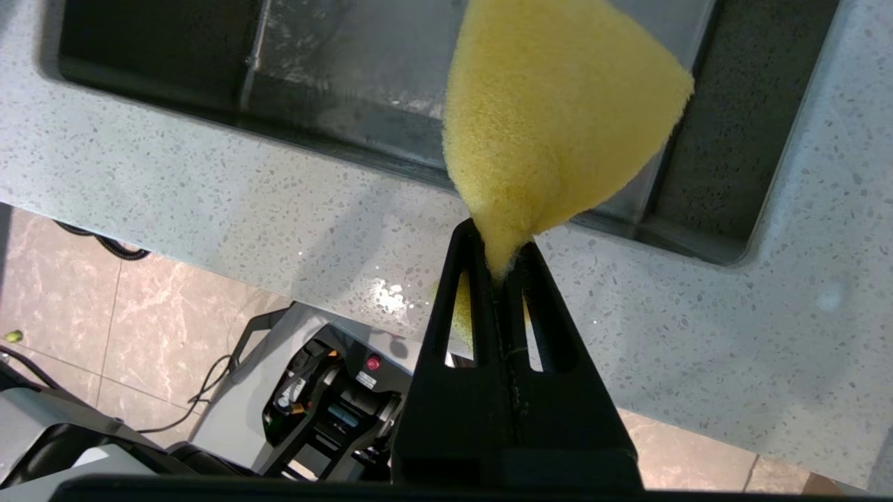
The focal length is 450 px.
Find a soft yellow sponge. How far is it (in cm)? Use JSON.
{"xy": [568, 89], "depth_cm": 10.2}
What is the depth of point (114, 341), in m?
1.403
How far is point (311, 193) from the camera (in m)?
0.305
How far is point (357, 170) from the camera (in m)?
0.298
